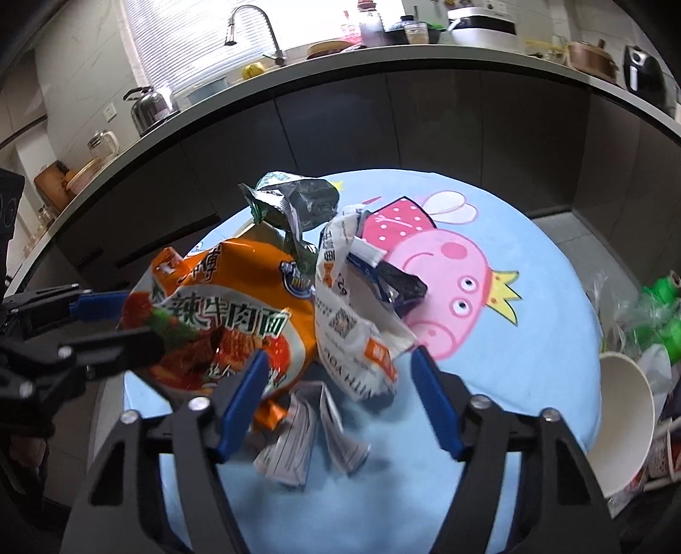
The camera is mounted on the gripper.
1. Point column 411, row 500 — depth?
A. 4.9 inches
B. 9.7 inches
A.
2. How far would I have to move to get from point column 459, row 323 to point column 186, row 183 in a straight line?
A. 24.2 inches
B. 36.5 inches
B.
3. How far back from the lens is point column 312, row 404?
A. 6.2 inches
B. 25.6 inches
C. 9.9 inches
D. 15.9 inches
A.
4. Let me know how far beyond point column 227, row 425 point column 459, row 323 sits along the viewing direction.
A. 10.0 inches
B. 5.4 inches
B.
